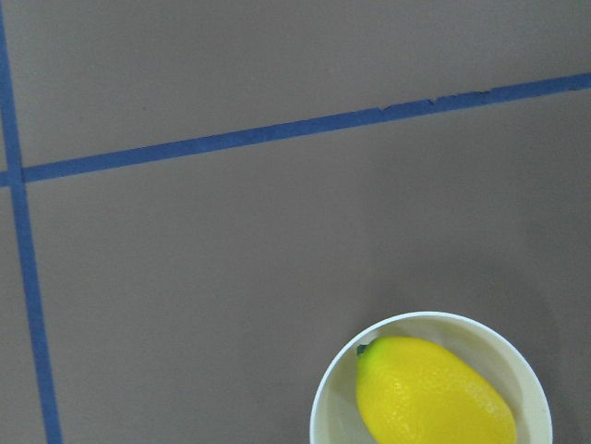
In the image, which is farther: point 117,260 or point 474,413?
point 117,260

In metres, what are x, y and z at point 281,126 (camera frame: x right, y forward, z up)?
(-0.009, 0.275, 0.062)

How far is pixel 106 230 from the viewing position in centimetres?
27.3

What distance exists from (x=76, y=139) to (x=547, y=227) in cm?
30.4

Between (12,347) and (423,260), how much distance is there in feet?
0.87

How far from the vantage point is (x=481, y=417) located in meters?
0.21

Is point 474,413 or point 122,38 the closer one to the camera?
point 474,413

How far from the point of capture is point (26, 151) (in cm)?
27.7

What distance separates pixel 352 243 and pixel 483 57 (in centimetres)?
14.6

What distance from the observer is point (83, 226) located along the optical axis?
274 mm

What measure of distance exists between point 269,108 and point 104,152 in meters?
0.11

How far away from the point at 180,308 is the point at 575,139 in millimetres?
271

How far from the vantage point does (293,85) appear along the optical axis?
276mm

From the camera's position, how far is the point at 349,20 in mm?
277

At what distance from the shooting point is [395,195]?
270mm

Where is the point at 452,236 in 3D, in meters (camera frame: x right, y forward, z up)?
(0.098, 0.268, -0.008)

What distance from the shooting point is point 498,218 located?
0.27m

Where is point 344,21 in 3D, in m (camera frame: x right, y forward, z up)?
(0.032, 0.277, 0.131)

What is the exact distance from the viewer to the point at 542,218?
0.877 ft

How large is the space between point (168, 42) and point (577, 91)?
265mm

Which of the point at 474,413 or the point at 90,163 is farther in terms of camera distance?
the point at 90,163
